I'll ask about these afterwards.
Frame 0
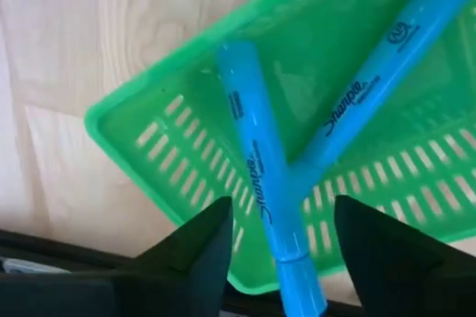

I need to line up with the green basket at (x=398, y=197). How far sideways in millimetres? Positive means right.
59
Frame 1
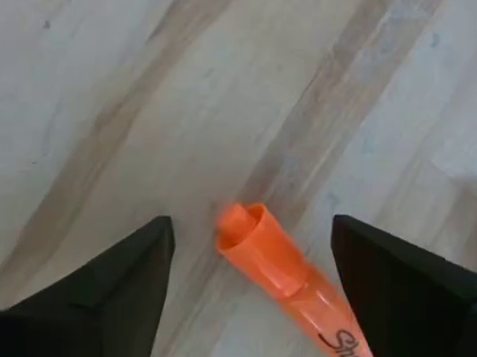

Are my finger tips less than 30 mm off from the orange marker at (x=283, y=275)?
Yes
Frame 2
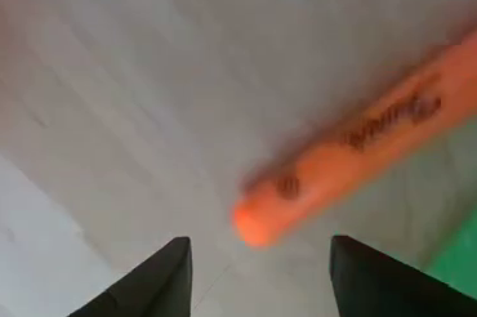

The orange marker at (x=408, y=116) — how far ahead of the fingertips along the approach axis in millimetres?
16
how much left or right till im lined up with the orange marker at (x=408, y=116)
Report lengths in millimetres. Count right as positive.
42
